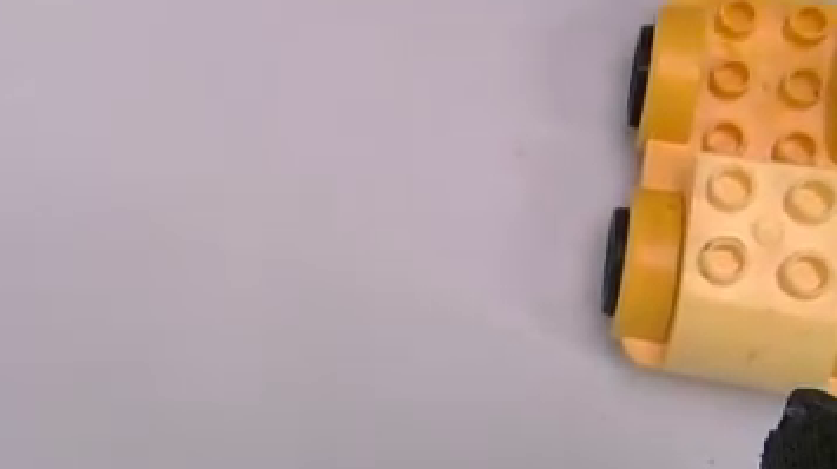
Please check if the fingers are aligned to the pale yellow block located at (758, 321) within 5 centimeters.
no
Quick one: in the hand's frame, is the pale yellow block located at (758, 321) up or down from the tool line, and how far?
down 5.3 centimeters
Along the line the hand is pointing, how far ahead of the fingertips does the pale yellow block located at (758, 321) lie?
8.4 centimeters
